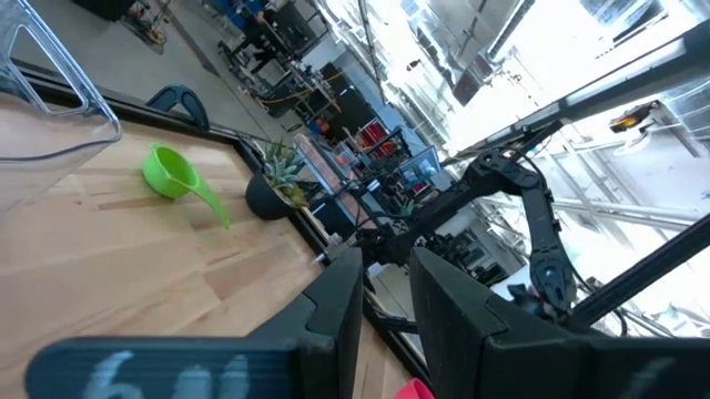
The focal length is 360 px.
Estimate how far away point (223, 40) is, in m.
5.113
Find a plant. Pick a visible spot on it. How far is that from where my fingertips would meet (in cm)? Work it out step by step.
Where the fingertips would meet: pixel (390, 265), depth ≈ 11.0 cm
Plant: pixel (284, 164), depth ≈ 64.2 cm
Ahead = object depth - fingertip depth = 64.2 - 11.0 = 53.2 cm
Right of the fingertips ≈ -14.0 cm
Down from the fingertips ≈ -8.7 cm
Distance = √(ahead² + right² + down²) = √(53.2² + (-14.0)² + (-8.7)²) = 55.7 cm
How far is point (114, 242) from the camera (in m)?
0.327
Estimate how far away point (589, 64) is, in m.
2.758
